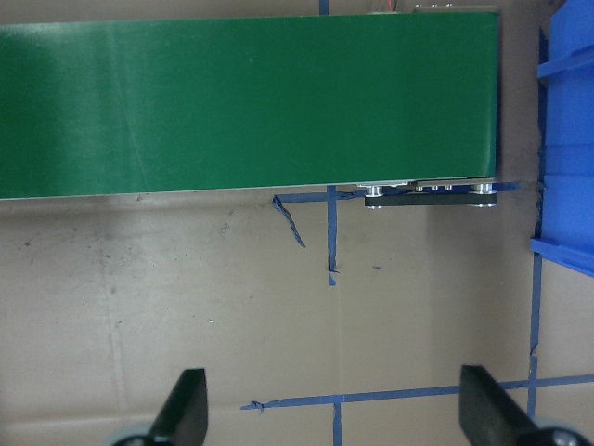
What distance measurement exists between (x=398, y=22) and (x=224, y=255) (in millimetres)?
290

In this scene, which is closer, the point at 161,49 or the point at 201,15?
the point at 161,49

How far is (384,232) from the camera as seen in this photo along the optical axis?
0.487 metres

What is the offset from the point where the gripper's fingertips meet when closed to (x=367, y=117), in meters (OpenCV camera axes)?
(0.051, -0.155, 0.238)

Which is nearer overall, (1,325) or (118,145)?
(118,145)

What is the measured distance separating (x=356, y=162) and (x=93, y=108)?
0.242 metres

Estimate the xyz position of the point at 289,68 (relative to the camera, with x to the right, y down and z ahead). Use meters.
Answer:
(-0.009, -0.139, 0.388)

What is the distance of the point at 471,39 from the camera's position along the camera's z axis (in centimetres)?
39.2

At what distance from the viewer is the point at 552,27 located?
45.6 cm

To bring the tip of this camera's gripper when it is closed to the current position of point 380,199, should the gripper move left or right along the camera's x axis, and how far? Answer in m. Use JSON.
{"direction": "right", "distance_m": 0.070}

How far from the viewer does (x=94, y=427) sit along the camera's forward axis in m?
0.496

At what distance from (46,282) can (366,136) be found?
374 millimetres

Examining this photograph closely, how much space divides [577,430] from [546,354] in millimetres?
115

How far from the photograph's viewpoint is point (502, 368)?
51.9cm

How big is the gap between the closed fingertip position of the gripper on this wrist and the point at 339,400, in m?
0.383

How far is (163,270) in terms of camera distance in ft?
1.563

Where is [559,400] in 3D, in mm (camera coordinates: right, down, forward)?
(321, 218, 530)

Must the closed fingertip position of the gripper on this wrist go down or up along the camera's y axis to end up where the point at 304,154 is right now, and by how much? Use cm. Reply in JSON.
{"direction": "up", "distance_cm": 12.1}

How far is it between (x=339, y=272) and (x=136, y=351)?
9.65 inches

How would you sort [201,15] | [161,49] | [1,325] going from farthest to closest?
1. [1,325]
2. [201,15]
3. [161,49]

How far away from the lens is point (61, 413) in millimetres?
492

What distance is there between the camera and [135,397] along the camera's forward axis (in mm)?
494

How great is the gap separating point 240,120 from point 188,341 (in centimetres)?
25.8

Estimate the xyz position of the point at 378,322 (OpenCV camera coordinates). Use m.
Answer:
(0.092, 0.116, 0.501)

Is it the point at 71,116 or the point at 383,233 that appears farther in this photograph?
the point at 383,233

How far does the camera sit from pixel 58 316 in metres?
0.476

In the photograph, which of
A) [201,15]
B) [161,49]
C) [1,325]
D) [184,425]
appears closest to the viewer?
[184,425]
